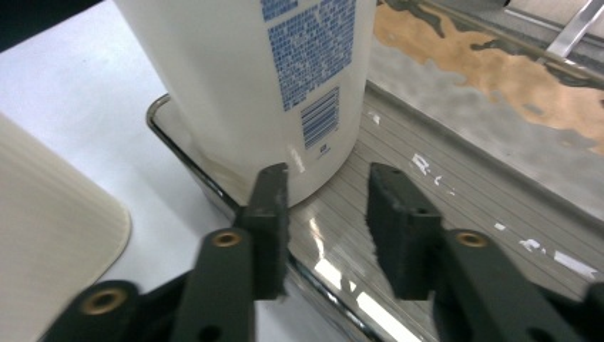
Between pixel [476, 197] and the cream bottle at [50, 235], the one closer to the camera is the cream bottle at [50, 235].
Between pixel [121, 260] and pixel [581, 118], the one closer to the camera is pixel [581, 118].
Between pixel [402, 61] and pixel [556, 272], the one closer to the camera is pixel [556, 272].
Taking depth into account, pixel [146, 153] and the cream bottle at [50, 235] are 91 millimeters apart.
